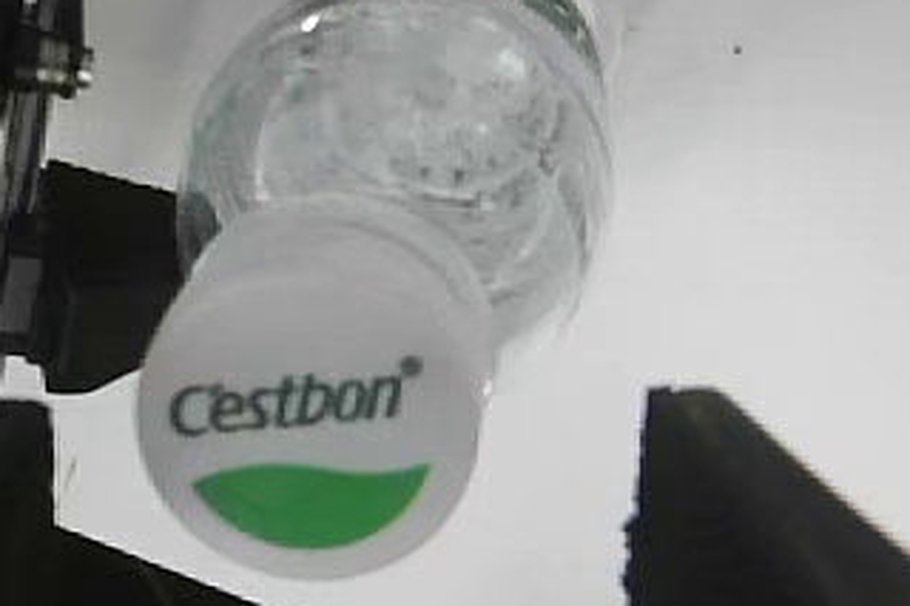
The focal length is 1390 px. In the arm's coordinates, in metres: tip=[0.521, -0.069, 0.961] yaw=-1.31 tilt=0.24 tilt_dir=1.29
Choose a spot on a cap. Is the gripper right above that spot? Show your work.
Cap: at (311, 431)
Spot straight below the gripper: (351, 494)
Error right in the image ≈ -0.004 m
Error up in the image ≈ 0.006 m
Image right, in the arm's axes = (cos(yaw), sin(yaw)) = (cos(-1.31), sin(-1.31)) = (0.258, -0.966)
Image up, in the arm's axes = (-sin(yaw), cos(yaw)) = (0.966, 0.258)
Move = error right × image right + error up × image up = -0.004 × (0.258, -0.966) + 0.006 × (0.966, 0.258) = (0.005, 0.005) m
Target = tip + move = (0.521, -0.069) + (0.005, 0.005) = (0.526, -0.064) m
Distance to move = √(0.005² + 0.005²) = 0.007 m
Lined up (within 0.02 m)? 0.007 < 0.02, so yes
